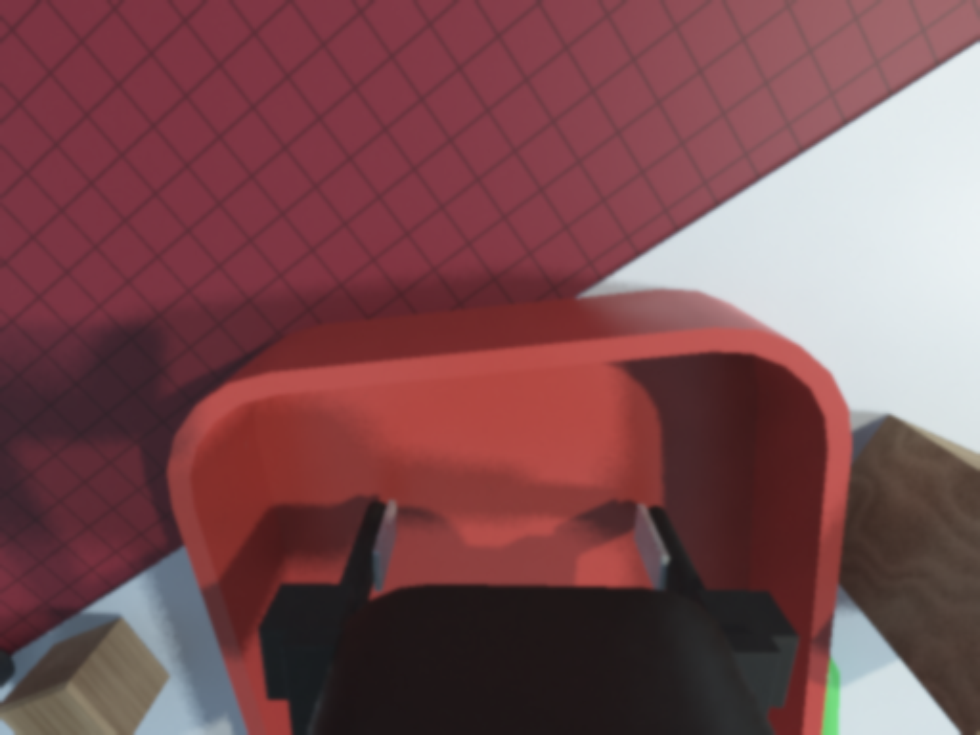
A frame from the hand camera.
Side offset from my fingertips to the block at (87, 686)? A rough figure will do.
left: 13 centimeters
Find the left/right offset of the surface at (173, 71) relative to the tips of the gripper. A rough figure will do.
left: 9 centimeters
For this frame, decide whether the end effector is aligned with the surface at (542, 485) to within 3 centimeters.
yes
How far laterally do the gripper fingers have to travel to be aligned with the surface at (969, 234)? A rough figure will do.
right: 12 centimeters
distance camera the block at (87, 686)
A rough figure will do.
18 centimeters
Is my end effector aligned on the tray at (521, 464) inside 3 centimeters?
yes
